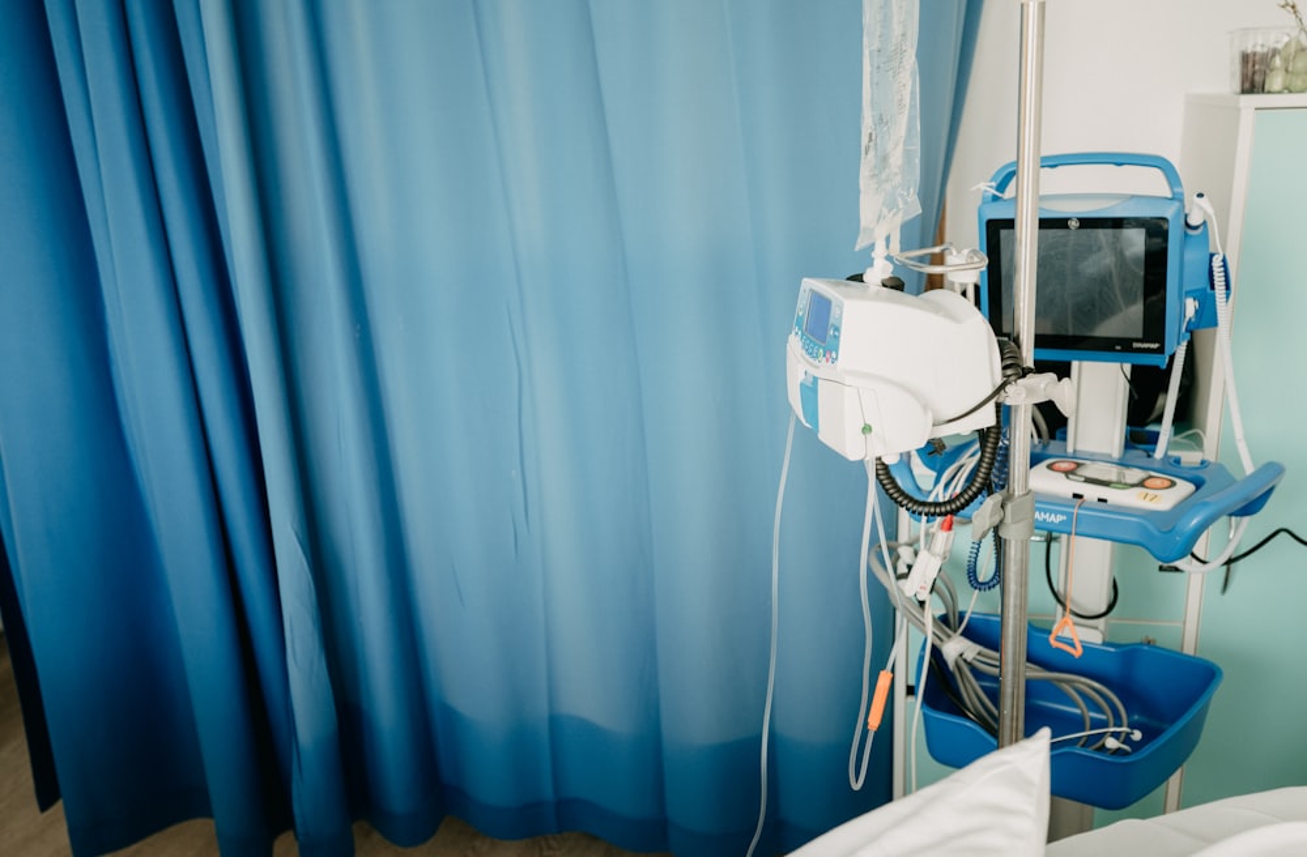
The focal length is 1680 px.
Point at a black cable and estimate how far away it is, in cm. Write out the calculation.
Position in the image: (986, 450)
Edge pixels: (916, 514), (1024, 366)
Span in pixels = √((1024 − 916)² + (514 − 366)²) = 183 px
Physical span ≈ 20.8 cm
Depth = focal length × physical span ÷ span in pixels = 1680 × 20.8 ÷ 183 = 191.0 cm
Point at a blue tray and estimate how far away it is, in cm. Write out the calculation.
Position in the image: (1075, 768)
Edge pixels: (923, 711), (1205, 716)
Span in pixels = √((1205 − 923)² + (716 − 711)²) = 282 px
Physical span ≈ 38.3 cm
Depth = focal length × physical span ÷ span in pixels = 1680 × 38.3 ÷ 282 = 228.2 cm
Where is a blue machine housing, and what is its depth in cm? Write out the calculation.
Position in the image: (1102, 268)
Edge pixels: (979, 234), (1214, 302)
Span in pixels = √((1214 − 979)² + (302 − 234)²) = 245 px
Physical span ≈ 30.2 cm
Depth = focal length × physical span ÷ span in pixels = 1680 × 30.2 ÷ 245 = 207.1 cm
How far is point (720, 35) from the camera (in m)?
2.348
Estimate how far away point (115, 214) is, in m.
2.595
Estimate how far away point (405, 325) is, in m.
2.653
